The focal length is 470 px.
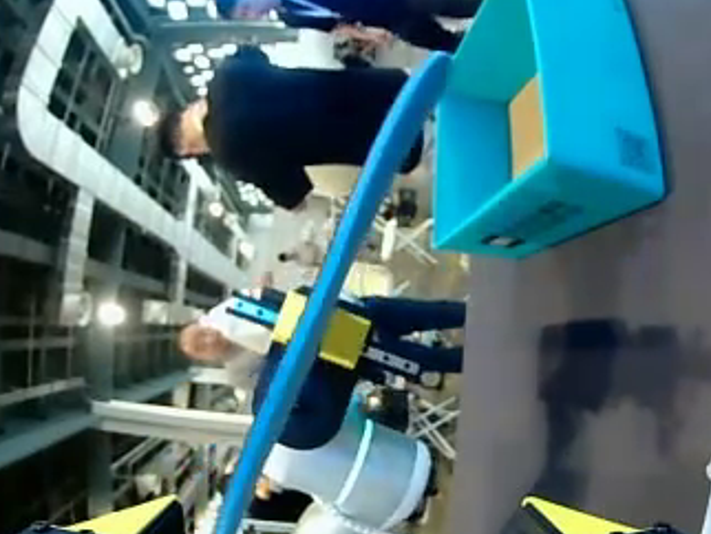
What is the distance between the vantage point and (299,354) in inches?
6.19

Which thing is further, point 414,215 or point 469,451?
point 414,215

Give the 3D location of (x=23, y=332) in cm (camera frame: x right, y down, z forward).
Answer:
(-374.5, 58.6, 424.3)

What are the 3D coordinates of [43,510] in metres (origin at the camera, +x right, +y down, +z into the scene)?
(-3.691, 2.682, 3.962)

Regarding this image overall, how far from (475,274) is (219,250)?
6.497 metres

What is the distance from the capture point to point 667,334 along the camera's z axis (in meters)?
0.360

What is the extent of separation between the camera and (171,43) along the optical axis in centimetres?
599.0

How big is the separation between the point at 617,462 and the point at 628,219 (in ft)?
0.846

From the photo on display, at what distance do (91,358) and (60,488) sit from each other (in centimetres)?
174.8

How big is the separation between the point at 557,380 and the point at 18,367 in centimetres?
546.1

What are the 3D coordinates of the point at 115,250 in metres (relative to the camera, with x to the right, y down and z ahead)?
(-3.201, -0.313, 5.680)

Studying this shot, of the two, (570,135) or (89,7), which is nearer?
(570,135)

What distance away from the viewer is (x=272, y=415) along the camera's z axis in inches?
5.82

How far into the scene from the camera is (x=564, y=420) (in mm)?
518

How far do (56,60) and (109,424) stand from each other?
13.798 feet

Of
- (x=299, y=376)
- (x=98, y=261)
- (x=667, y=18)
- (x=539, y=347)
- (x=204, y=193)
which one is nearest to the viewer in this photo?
(x=299, y=376)

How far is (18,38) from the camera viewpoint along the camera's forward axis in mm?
3278

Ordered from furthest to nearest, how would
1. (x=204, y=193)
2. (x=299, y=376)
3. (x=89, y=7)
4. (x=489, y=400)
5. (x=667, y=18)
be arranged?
(x=204, y=193), (x=89, y=7), (x=489, y=400), (x=667, y=18), (x=299, y=376)

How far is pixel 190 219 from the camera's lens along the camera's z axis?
686.9cm

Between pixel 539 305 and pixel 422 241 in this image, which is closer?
pixel 539 305

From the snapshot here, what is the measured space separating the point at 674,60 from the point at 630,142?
113 mm

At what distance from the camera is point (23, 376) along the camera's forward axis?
4200mm

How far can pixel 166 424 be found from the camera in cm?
490.0
